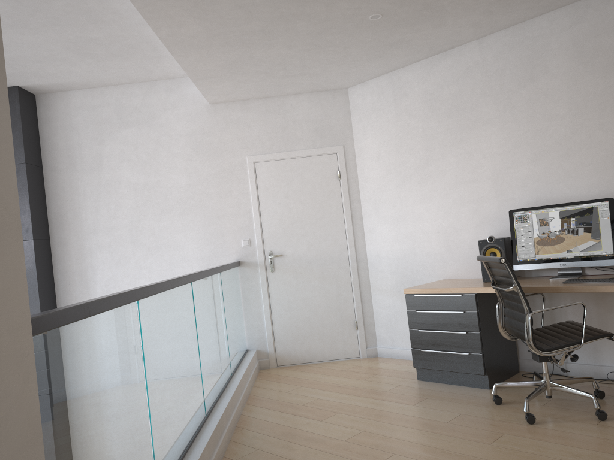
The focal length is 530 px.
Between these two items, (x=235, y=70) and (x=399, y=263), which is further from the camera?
(x=399, y=263)

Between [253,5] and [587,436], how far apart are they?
313 centimetres

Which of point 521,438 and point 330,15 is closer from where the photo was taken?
point 521,438

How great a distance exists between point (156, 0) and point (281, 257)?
282cm

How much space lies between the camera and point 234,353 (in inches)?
179

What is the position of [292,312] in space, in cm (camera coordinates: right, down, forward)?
(-15, 83, 530)

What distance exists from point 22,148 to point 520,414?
189 inches

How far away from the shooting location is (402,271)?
501cm

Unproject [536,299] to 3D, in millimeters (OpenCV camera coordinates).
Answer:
(1779, 537, 4124)

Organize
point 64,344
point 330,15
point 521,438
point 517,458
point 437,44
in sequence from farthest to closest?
point 437,44 → point 330,15 → point 521,438 → point 517,458 → point 64,344

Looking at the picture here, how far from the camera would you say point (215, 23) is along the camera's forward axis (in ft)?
11.4

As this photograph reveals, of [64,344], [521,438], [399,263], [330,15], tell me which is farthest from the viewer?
[399,263]

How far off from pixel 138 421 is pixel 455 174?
3343 millimetres

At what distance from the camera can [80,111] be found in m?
5.37

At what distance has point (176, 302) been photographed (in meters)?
2.91

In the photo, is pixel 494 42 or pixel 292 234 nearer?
pixel 494 42

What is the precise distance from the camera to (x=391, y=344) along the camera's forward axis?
16.9 ft

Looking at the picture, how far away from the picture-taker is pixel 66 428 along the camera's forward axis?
5.13 ft

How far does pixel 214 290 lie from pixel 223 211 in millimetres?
1504

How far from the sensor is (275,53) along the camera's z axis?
13.6ft

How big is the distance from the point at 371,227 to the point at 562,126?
197 cm

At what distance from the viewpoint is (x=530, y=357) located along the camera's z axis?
419cm

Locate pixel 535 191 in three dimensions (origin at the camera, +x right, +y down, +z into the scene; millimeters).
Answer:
(1753, -296, 4074)
